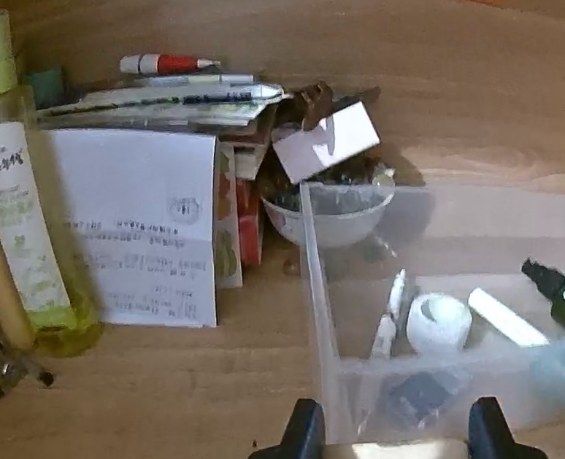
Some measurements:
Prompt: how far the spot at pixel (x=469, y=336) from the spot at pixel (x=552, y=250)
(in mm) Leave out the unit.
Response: 125

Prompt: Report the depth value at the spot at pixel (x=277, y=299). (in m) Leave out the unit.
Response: 0.321

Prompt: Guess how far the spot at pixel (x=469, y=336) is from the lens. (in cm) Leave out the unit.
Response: 27.5

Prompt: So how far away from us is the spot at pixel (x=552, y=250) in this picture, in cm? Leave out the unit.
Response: 32.5

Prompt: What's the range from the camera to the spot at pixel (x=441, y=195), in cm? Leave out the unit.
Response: 30.0

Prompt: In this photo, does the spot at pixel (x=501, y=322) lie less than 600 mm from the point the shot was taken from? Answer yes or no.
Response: yes

